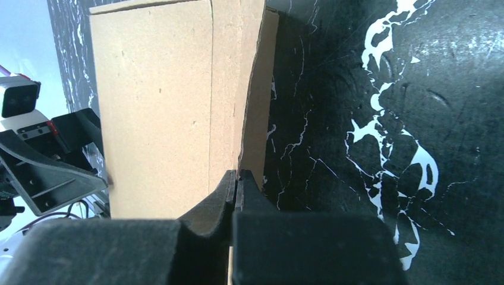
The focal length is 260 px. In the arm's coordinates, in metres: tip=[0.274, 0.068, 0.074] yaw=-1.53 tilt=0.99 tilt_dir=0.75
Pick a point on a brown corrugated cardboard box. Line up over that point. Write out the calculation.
Brown corrugated cardboard box: at (184, 51)
Where the gripper would land: (301, 156)
Offset right in the picture ≈ -0.067 m
Offset up in the picture ≈ 0.077 m
Picture right, in the arm's axes = (cos(yaw), sin(yaw)) = (cos(-1.53), sin(-1.53)) = (0.041, -0.999)
Picture up, in the arm's axes = (-sin(yaw), cos(yaw)) = (0.999, 0.041)
Move = offset right * picture right + offset up * picture up = -0.067 * (0.041, -0.999) + 0.077 * (0.999, 0.041) = (0.074, 0.070) m
New position = tip + move = (0.274, 0.068) + (0.074, 0.070) = (0.348, 0.138) m
Distance to move = sqrt(0.074^2 + 0.070^2) = 0.102 m
Lined up before the move (within 0.02 m)? 0.102 >= 0.02, so no
